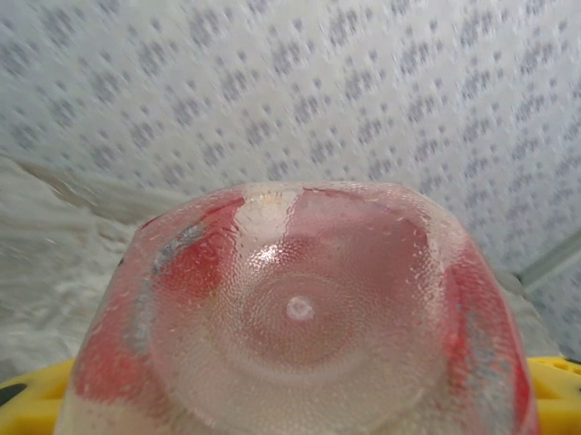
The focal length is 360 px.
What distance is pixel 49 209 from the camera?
1.734 feet

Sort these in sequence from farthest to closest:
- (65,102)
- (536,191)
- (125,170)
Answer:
(536,191), (125,170), (65,102)

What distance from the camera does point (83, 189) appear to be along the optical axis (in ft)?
1.892

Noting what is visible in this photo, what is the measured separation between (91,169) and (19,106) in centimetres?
13.4

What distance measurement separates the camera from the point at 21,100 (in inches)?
20.43

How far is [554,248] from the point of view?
2.783 feet

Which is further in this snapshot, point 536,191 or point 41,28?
point 536,191

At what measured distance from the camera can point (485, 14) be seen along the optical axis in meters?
0.475

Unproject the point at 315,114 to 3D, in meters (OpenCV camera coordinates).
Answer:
(0.033, -0.165, 0.566)

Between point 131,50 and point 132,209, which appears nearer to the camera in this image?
point 131,50

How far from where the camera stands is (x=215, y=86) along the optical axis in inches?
20.61

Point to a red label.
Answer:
[195,263]

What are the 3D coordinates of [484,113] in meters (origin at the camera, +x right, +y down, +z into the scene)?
(0.313, -0.172, 0.583)

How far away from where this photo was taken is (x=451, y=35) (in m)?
0.492

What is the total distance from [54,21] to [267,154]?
13.32 inches

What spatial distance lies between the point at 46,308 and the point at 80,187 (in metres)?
0.222

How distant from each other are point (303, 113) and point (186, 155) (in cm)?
21.0

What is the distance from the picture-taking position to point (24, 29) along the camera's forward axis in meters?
0.454
